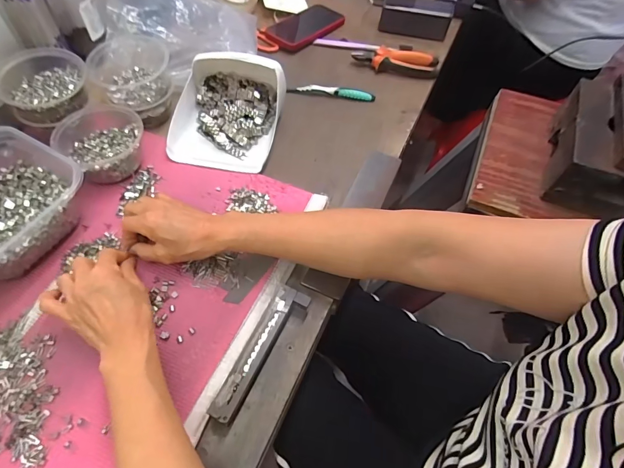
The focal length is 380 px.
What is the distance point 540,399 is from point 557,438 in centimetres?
4.8

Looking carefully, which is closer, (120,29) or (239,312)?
(239,312)

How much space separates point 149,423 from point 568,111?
0.716 metres

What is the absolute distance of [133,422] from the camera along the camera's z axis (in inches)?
11.19

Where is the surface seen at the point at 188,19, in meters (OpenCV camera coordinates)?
(-0.214, -0.369, 0.628)

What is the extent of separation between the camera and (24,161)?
1.472ft

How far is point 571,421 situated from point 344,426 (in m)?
0.338

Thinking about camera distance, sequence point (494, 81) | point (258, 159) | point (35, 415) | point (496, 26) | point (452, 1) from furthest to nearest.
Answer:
point (494, 81) > point (496, 26) > point (452, 1) > point (258, 159) > point (35, 415)

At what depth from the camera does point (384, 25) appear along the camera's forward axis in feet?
2.495

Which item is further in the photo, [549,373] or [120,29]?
[120,29]

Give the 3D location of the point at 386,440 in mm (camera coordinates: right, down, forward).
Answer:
(101, 286, 533)

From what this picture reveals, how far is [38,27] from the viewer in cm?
52.0

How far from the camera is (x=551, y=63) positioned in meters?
0.980

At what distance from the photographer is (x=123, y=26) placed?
0.554m

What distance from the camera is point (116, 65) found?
1.859ft

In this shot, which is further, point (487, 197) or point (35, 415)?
point (487, 197)

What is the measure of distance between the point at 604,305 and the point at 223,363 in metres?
0.320

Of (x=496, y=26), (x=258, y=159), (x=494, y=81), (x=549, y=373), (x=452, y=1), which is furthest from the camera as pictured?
(x=494, y=81)

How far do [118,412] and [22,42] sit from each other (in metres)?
0.564

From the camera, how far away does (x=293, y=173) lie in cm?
53.6

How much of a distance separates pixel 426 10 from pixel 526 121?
0.895 ft

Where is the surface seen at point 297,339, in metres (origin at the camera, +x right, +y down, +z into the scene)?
(-0.017, 0.117, 0.415)

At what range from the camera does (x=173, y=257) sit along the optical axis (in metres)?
0.403
